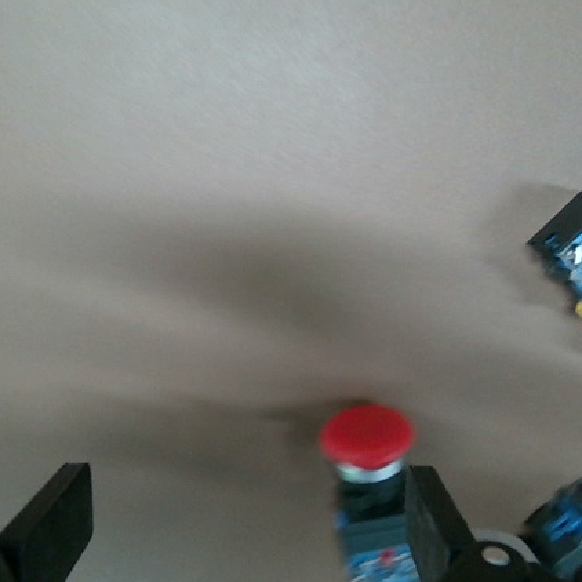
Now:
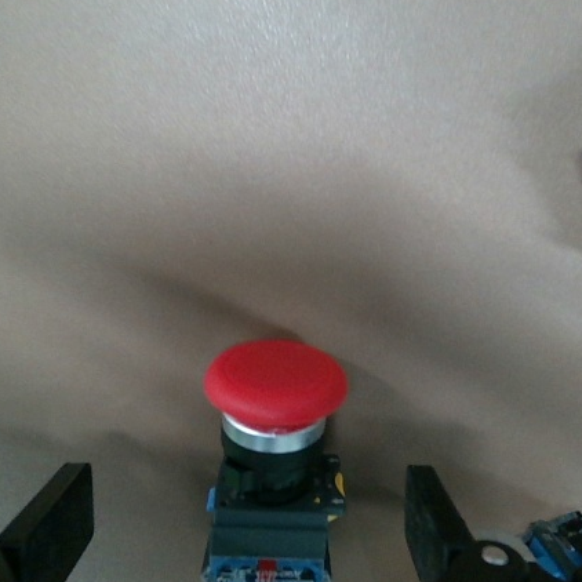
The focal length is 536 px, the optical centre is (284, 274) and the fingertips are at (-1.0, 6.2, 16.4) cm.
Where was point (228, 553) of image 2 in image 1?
[361, 551]
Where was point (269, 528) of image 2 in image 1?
[383, 530]
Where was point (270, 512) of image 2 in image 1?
[382, 519]
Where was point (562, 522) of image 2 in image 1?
[578, 483]
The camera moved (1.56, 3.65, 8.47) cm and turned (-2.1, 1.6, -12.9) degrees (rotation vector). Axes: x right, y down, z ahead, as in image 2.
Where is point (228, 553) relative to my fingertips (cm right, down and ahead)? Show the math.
Same point in image 1: (361, 551)
Lens distortion: small
With the camera's turn undone = (361, 551) rotated by (2.1, -1.6, 12.9) degrees = (284, 534)
Disparity in x = 284 - 228 = 56 px
Pixels from centre = 284 - 284 = 0 px
Depth = (focal length * move right - pixels from centre * move ahead) / disparity = (536 * 1.56 - 0 * 8.47) / 56 = (836.16 - 0) / 56 = 836.16 / 56 = 14.9 cm
Right of the camera = (x - centre x) * depth / focal length = (228 - 284) * 14.9 / 536 = -1.6 cm
Down from the camera = (y - centre y) * depth / focal length = (553 - 274) * 14.9 / 536 = 7.8 cm
From the fingertips = (right, down, depth) - fingertips = (-1.6, 7.8, 14.9) - (-1.0, 6.2, 16.4) = (-0.6, 1.6, -1.5) cm
Between the fingers? maybe
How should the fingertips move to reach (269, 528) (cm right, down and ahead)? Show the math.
Same point in image 1: (383, 530)
Lens distortion: small
With the camera's turn undone = (383, 530) rotated by (2.1, -1.6, 12.9) degrees = (310, 519)
Disparity in x = 310 - 269 = 41 px
Pixels from centre = 310 - 284 = 26 px
Depth = (focal length * move right - pixels from centre * move ahead) / disparity = (536 * 1.56 - 26 * 8.47) / 41 = (836.16 - 220.22) / 41 = 615.94 / 41 = 15.0 cm
Right of the camera = (x - centre x) * depth / focal length = (269 - 284) * 15.0 / 536 = -0.4 cm
Down from the camera = (y - centre y) * depth / focal length = (528 - 274) * 15.0 / 536 = 7.1 cm
From the fingertips = (right, down, depth) - fingertips = (-0.4, 7.1, 15.0) - (-1.0, 6.2, 16.4) = (0.6, 0.9, -1.4) cm
Between the fingers? yes
